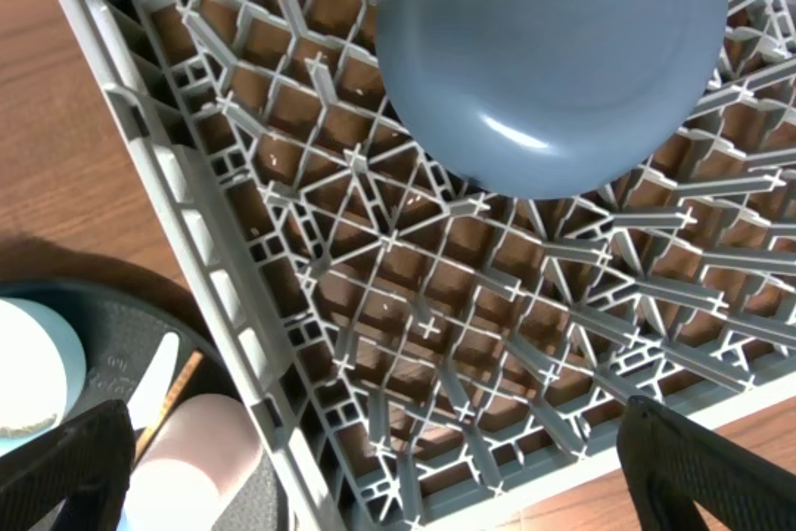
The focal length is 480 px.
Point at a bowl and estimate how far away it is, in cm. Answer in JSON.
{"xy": [546, 87], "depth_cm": 24.4}
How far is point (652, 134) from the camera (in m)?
0.255
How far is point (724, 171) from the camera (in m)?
0.350
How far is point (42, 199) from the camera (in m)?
0.357
